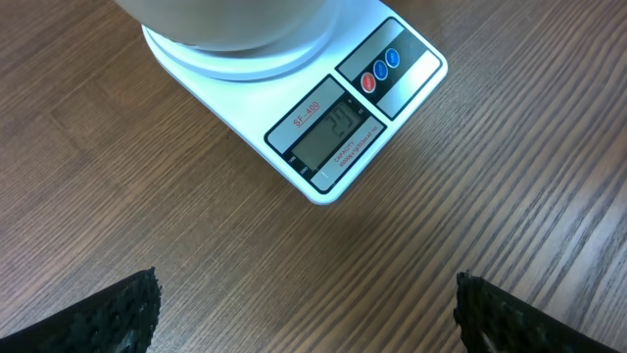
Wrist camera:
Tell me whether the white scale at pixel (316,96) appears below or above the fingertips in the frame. In the frame, the white scale at pixel (316,96) is above the fingertips.
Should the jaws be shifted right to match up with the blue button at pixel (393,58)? Yes.
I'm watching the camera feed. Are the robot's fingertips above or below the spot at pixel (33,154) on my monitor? In the photo, the robot's fingertips are below the spot at pixel (33,154).
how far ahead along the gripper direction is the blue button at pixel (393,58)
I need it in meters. Around 0.178 meters forward.
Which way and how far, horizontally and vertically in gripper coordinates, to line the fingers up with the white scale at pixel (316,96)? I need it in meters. Aligning the claw with the white scale at pixel (316,96) in the tool frame takes 0.002 meters right and 0.026 meters up.
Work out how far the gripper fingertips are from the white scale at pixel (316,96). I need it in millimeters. Around 151 millimeters to the white scale at pixel (316,96).
